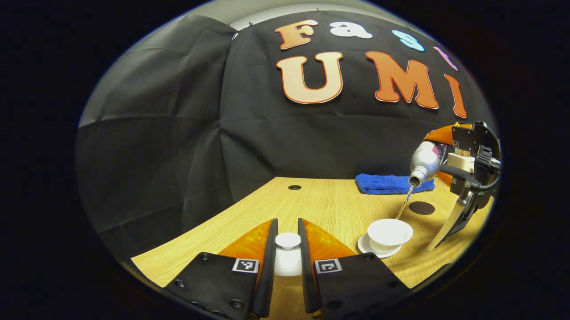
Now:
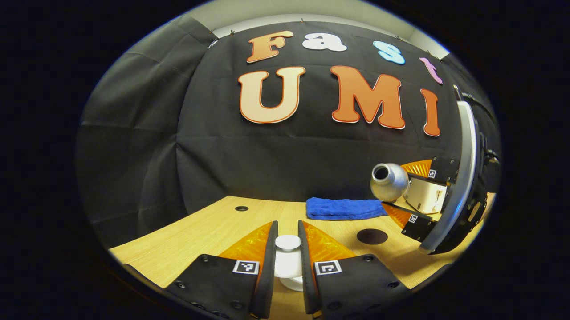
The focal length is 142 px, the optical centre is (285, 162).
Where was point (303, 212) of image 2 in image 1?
[355, 187]
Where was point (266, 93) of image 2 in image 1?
[308, 76]
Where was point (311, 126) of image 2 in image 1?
[357, 105]
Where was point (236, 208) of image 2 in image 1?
[289, 187]
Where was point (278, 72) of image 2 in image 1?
[316, 56]
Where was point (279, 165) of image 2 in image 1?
[329, 143]
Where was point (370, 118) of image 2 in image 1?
[408, 98]
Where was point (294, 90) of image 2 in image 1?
[336, 73]
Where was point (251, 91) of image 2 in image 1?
[293, 75]
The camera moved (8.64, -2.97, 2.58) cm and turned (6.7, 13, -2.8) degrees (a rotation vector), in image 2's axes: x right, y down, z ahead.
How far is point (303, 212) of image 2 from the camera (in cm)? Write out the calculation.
Same point in image 1: (355, 187)
Lens distortion: too large to triangulate
Depth ≈ 54.8 cm
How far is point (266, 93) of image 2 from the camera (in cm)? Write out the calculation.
Same point in image 1: (308, 76)
Lens distortion: too large to triangulate
Depth ≈ 58.0 cm
